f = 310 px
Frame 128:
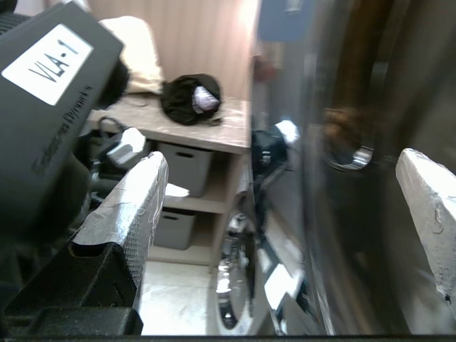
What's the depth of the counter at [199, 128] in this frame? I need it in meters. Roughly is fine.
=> 1.3 metres
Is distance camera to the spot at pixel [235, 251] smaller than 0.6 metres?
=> nope
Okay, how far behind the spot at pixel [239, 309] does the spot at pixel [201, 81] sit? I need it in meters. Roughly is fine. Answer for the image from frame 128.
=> 0.2 metres
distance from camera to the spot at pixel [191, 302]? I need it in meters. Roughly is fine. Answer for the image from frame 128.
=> 1.7 metres
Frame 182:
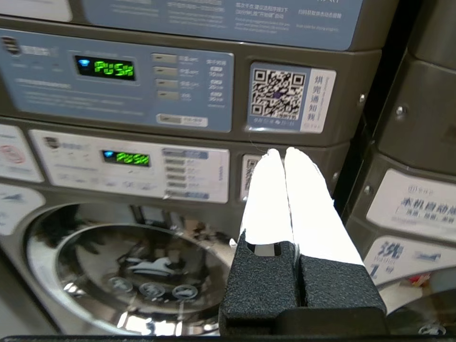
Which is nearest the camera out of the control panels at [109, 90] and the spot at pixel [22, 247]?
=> the control panels at [109, 90]
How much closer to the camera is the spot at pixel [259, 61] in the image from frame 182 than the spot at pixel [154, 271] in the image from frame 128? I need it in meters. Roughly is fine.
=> 1.5 metres
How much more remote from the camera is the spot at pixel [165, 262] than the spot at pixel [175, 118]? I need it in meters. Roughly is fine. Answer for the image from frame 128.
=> 0.6 metres
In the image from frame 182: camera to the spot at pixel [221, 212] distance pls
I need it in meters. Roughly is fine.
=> 0.5 metres
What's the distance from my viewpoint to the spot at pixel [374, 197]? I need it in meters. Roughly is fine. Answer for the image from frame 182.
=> 0.5 metres
